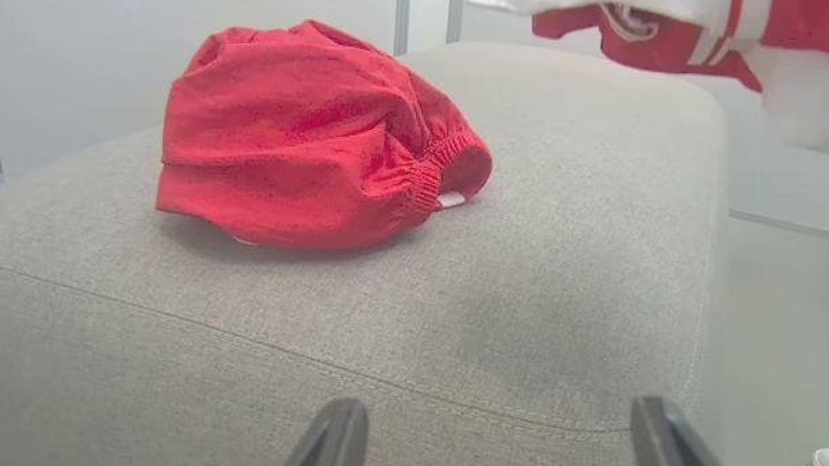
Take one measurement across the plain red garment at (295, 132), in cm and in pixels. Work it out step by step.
Real span: about 18.9 cm
Endpoints: (166, 119), (488, 153)
Span in the image = sqrt((488 - 166)^2 + (153 - 119)^2) = 324 px
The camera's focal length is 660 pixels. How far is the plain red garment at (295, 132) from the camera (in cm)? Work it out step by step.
Distance from the camera = focal length * real span / span in the image = 660 * 18.9 / 324 = 38.5 cm
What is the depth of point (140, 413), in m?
0.358
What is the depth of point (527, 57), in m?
0.922
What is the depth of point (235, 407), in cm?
34.4
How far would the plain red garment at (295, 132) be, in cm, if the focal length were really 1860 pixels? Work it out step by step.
Distance from the camera = focal length * real span / span in the image = 1860 * 18.9 / 324 = 108.5 cm
